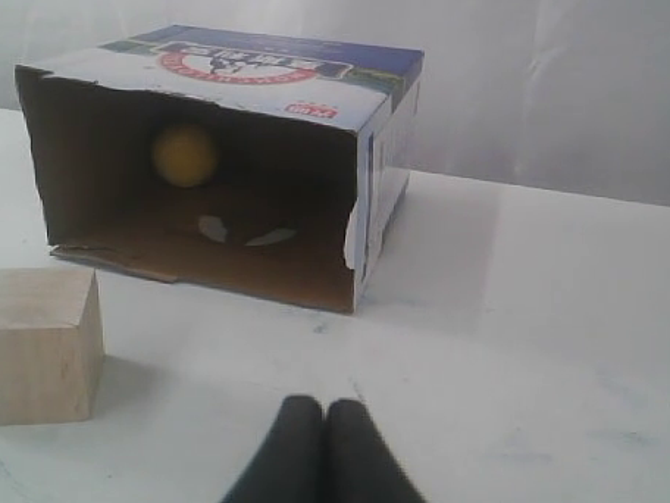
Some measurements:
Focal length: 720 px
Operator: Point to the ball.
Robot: [182, 155]
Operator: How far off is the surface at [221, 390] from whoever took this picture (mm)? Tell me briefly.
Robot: 405mm from the camera.
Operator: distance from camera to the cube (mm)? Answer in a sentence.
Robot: Its depth is about 349mm.
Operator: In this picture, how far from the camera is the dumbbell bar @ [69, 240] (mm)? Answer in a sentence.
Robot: I can't spot any dumbbell bar.
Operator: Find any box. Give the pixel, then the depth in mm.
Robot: [299, 86], 466mm
